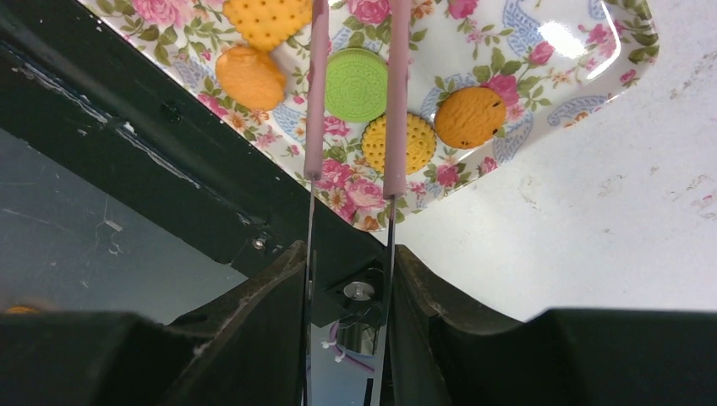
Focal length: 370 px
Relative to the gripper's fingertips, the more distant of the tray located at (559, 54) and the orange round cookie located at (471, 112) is the tray.
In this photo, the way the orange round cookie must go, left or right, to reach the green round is left.
